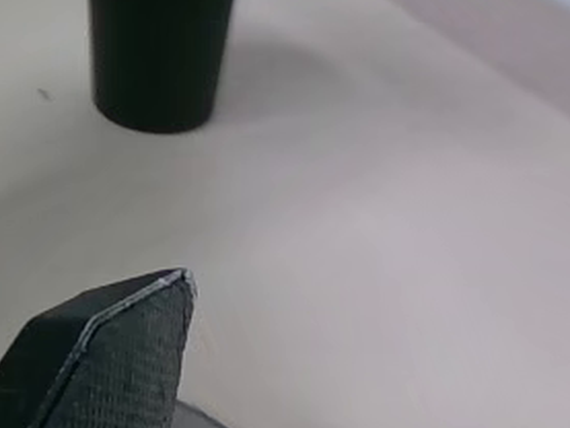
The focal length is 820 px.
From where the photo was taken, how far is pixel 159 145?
0.389 meters

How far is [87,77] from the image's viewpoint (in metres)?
0.430

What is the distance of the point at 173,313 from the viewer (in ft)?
0.328

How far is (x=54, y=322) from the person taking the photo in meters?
0.078

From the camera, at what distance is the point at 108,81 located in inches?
15.31

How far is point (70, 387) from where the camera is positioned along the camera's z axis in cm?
7.0
